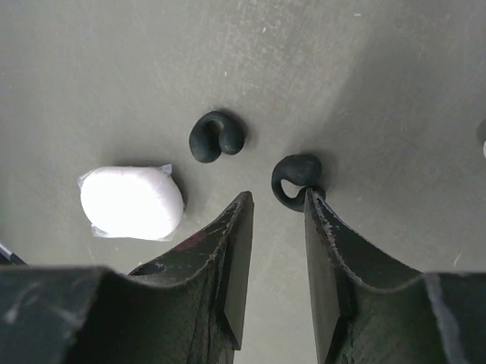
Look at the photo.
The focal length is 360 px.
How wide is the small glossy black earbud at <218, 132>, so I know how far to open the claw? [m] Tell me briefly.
About 0.026 m, judging by the image.
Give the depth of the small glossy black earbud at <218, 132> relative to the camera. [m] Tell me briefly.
0.170 m or so.
